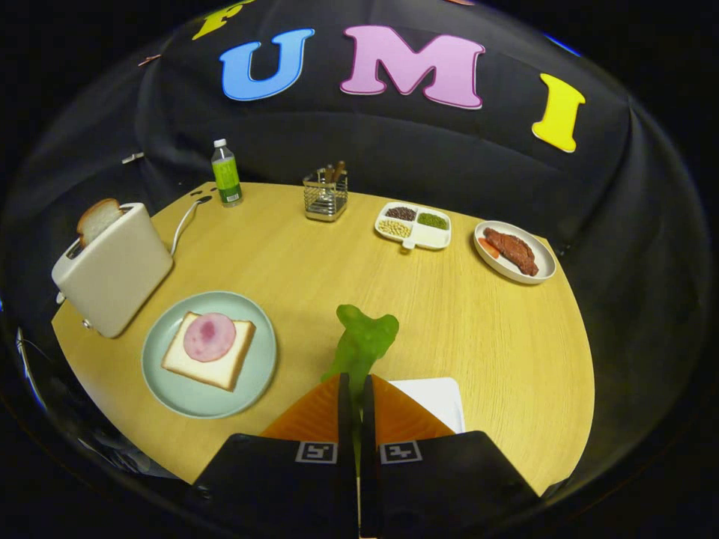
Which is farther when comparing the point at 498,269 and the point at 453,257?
the point at 453,257

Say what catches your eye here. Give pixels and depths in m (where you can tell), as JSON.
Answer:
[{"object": "plate", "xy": [172, 385], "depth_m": 0.207}, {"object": "table", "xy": [472, 329], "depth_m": 0.324}, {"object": "leafy greens", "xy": [362, 346]}, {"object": "toaster", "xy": [116, 273]}, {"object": "bread", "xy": [231, 361], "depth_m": 0.243}, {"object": "white tray", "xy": [434, 396], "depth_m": 0.237}]

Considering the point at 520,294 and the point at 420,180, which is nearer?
the point at 520,294

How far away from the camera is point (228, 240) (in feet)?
1.538

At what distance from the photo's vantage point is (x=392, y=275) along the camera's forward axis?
41.1cm

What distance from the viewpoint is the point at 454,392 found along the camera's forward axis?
239mm

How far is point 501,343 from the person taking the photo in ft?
0.989

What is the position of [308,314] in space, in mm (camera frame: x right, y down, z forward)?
(-73, 72, 338)

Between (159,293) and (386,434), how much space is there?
457 millimetres

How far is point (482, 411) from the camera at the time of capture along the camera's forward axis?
221mm

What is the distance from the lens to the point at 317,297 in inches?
14.27

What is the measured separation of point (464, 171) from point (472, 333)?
0.519 m

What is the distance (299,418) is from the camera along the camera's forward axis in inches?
3.42

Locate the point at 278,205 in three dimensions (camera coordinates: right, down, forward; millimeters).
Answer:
(-213, -197, 610)

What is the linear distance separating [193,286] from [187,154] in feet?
2.556

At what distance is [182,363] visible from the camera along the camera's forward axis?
0.225 meters

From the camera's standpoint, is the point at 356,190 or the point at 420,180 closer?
the point at 420,180

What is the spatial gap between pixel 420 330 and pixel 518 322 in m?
0.179
